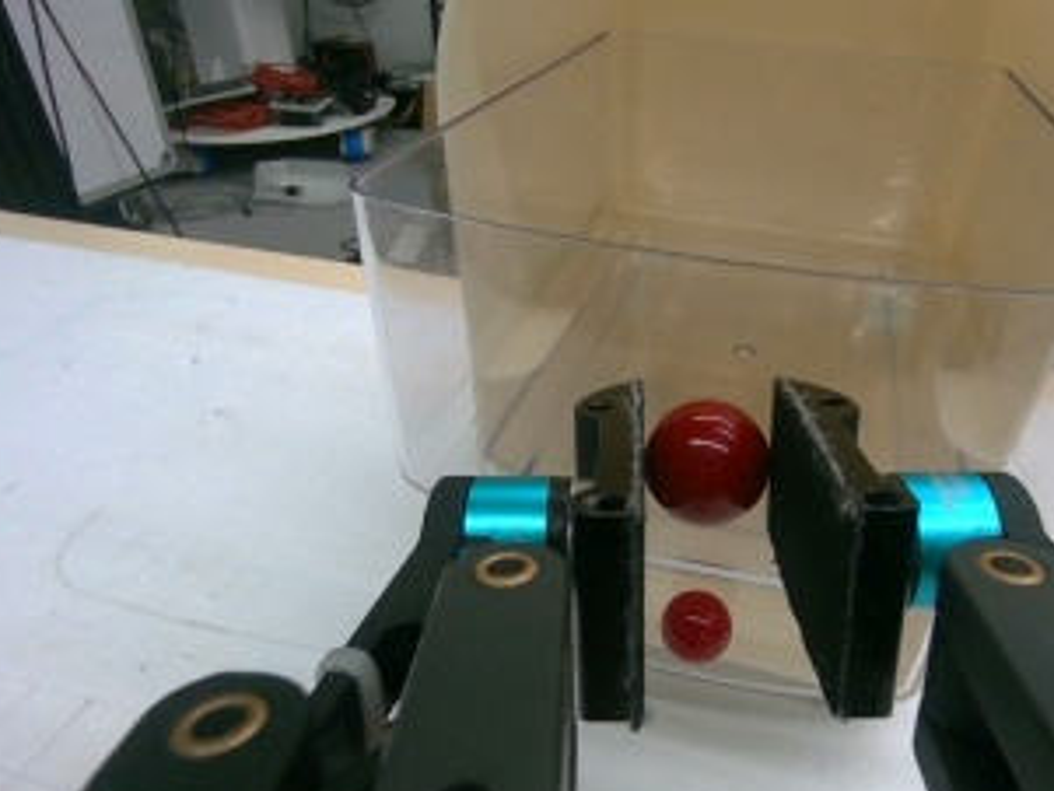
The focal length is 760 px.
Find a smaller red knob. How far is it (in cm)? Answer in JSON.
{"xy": [695, 628], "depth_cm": 17.9}
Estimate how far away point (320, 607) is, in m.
0.251
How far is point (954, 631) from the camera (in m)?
0.068
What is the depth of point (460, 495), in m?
0.085
